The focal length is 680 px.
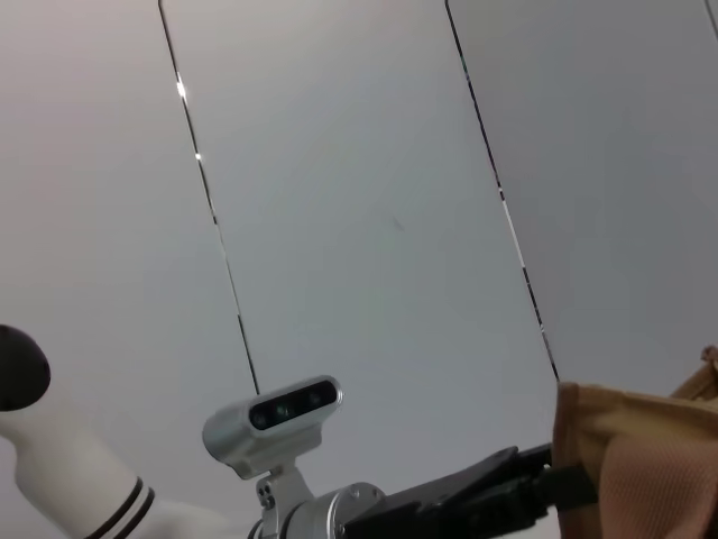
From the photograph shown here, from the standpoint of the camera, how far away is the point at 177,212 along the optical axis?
0.84 metres

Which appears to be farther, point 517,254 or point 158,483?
point 517,254

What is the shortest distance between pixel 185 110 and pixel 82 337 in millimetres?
307

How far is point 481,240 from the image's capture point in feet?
3.06

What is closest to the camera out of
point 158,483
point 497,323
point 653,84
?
point 653,84

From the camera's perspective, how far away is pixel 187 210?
0.84 metres

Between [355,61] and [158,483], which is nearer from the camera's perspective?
[158,483]

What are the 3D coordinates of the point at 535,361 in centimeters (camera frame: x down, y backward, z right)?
(12.2, -92.3, 22.9)

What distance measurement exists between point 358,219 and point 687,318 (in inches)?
16.11

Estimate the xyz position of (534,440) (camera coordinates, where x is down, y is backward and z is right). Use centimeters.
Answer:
(22.5, -90.7, 22.3)

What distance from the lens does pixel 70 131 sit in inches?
32.34

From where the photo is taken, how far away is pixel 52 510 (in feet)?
1.60

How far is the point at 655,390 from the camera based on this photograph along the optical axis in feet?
2.48

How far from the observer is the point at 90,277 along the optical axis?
0.80 metres

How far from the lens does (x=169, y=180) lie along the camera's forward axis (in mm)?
841

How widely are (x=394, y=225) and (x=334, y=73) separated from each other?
223 millimetres

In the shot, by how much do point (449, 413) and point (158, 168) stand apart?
0.48 metres

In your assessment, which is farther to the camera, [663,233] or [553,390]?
[553,390]

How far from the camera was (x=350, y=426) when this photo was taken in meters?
0.85

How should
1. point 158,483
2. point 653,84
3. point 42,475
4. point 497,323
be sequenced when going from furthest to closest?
point 497,323, point 158,483, point 653,84, point 42,475

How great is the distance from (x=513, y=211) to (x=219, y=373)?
445 mm

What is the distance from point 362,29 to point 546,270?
0.41 metres

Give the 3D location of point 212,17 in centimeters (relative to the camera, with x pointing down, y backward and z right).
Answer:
(-33.3, -89.9, -20.2)
